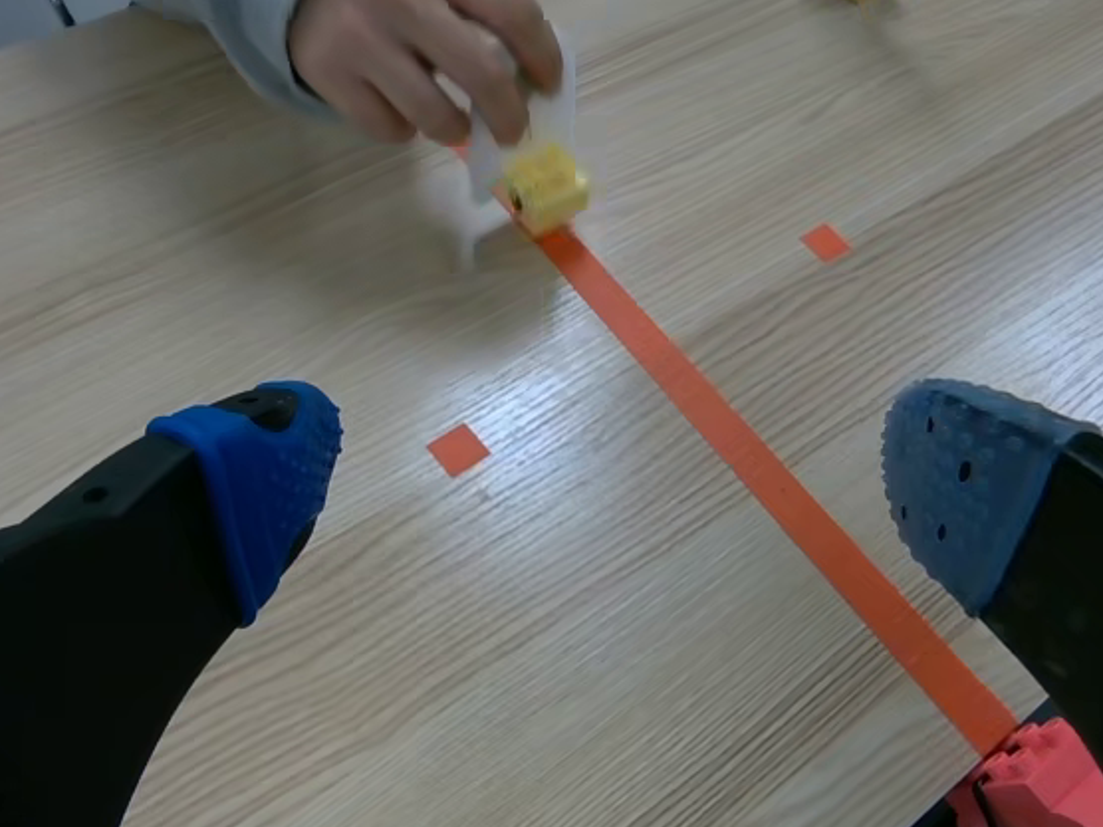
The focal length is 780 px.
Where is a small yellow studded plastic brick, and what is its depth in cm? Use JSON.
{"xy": [546, 185], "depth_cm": 37.5}
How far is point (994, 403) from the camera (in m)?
0.10
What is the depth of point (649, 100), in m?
0.45
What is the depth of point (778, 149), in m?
0.43
